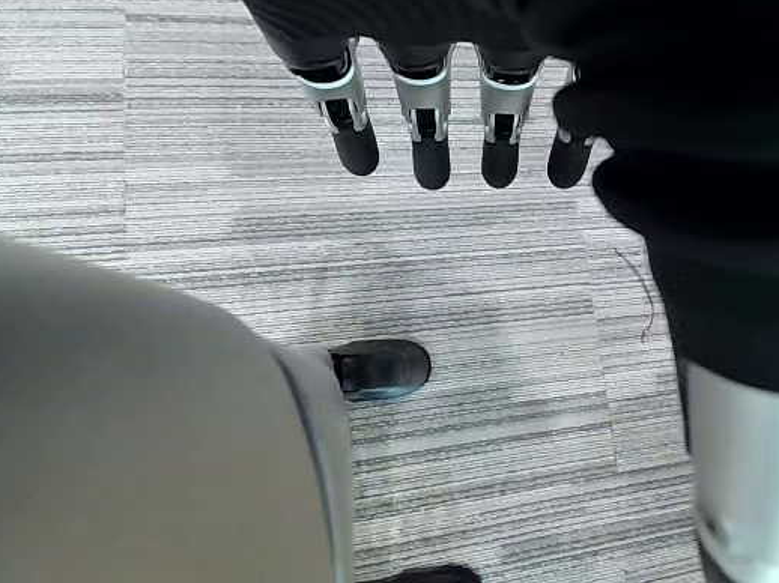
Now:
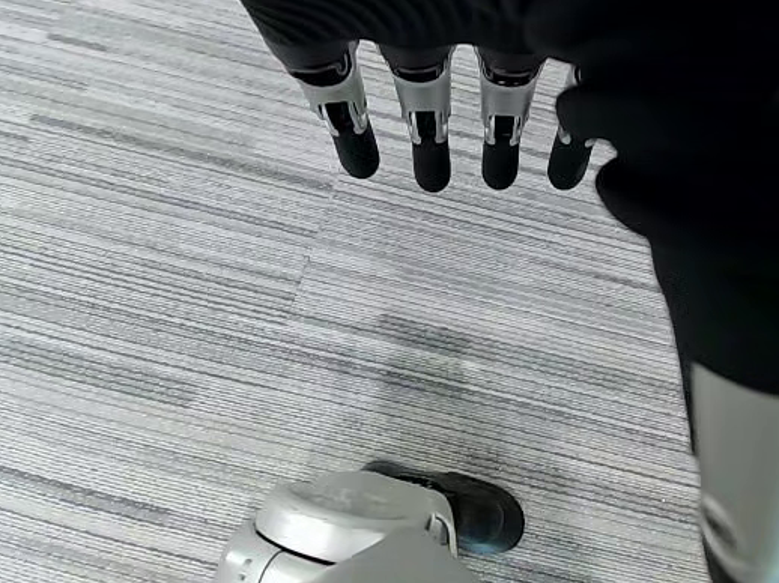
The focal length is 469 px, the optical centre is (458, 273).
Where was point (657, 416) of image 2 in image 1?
[527, 235]
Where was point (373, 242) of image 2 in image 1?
[194, 146]
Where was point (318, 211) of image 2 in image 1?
[116, 127]
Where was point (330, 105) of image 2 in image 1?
on the gripper
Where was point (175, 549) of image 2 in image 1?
hidden
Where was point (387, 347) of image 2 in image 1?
[249, 250]
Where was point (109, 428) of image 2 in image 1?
out of view
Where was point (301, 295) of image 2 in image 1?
[133, 223]
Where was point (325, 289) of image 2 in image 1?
[158, 209]
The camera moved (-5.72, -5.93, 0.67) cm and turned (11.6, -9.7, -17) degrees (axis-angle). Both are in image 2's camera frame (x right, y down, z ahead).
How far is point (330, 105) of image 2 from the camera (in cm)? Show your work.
In image 1: it moves with the camera, so can't triangulate
Depth ≈ 14.0 cm
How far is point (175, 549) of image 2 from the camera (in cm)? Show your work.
In image 1: hidden, so can't triangulate
Depth ≈ 48.1 cm
